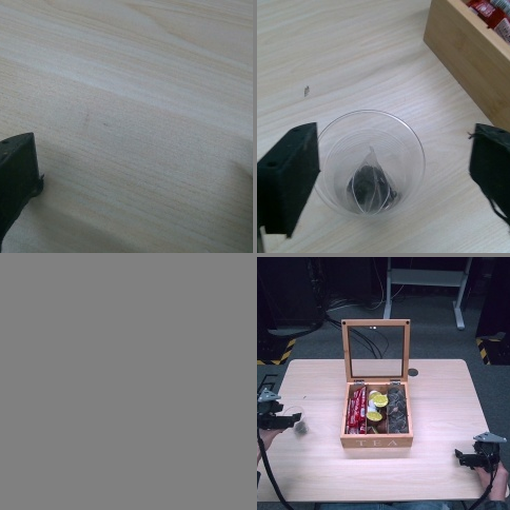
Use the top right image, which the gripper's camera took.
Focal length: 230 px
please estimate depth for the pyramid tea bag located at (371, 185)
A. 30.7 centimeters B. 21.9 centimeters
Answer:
B
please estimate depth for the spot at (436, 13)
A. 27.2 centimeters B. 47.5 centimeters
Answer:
A
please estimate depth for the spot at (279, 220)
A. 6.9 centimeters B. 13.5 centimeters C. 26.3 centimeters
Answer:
A
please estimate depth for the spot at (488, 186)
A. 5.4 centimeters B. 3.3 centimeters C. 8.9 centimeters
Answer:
C
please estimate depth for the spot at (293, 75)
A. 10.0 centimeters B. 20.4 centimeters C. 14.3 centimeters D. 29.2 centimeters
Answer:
D
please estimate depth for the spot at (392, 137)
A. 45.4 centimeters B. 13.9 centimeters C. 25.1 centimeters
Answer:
C
